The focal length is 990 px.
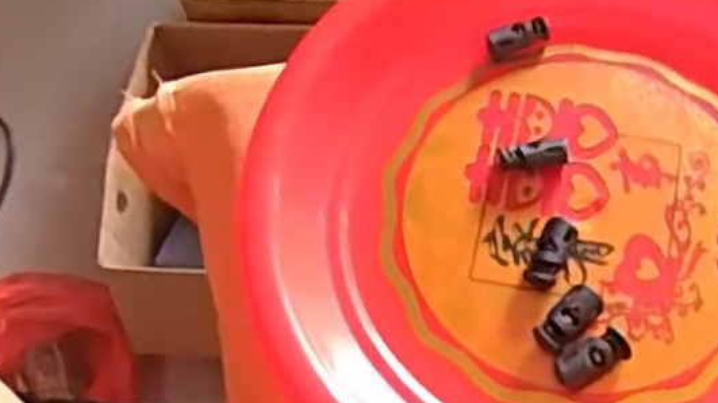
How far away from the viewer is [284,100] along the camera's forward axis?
0.388 metres

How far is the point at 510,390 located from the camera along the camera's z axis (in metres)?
0.359

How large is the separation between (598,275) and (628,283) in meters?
0.012

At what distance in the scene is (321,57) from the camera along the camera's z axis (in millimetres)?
401

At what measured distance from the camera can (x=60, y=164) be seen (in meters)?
1.326

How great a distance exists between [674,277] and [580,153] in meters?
0.062

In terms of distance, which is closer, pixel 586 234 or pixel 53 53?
pixel 586 234

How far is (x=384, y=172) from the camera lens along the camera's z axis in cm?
39.5

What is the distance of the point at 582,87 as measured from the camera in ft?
1.356

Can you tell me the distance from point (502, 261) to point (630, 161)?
6.9 cm

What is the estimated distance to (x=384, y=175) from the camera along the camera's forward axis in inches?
15.54

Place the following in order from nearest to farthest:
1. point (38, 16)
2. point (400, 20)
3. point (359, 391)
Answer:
point (359, 391) < point (400, 20) < point (38, 16)

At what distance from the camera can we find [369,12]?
0.416 m

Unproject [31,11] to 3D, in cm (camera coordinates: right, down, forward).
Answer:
(-40.4, -23.6, 124.4)

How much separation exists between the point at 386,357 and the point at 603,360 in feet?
0.257

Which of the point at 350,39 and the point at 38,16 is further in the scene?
the point at 38,16

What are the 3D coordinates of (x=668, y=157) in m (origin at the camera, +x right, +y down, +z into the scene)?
(0.126, -0.018, 0.394)

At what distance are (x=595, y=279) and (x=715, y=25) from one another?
0.121 metres

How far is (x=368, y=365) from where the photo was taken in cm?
35.3

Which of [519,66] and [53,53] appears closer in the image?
[519,66]

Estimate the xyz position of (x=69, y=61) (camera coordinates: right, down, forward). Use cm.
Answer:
(-36.6, -17.8, 127.5)

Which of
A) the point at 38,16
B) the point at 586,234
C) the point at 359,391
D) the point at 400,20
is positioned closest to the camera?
the point at 359,391

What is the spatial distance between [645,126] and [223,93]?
18.5cm
